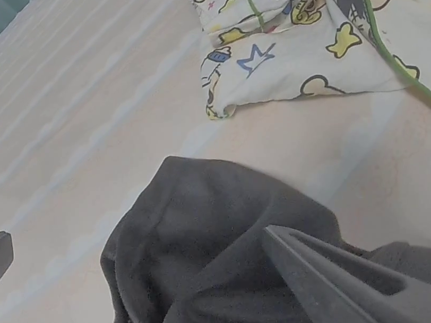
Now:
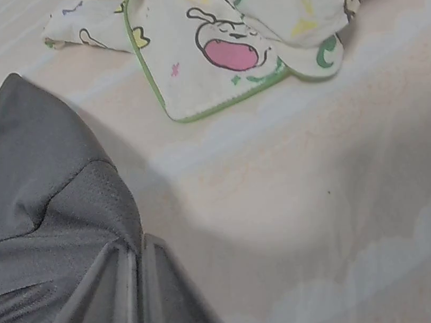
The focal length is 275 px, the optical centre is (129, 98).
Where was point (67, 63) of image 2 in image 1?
[269, 133]
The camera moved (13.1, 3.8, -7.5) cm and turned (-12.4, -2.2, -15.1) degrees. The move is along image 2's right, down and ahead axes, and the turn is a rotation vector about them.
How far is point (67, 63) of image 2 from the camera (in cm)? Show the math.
In image 1: (269, 133)
Lens distortion: too large to triangulate
Estimated depth: about 21.9 cm
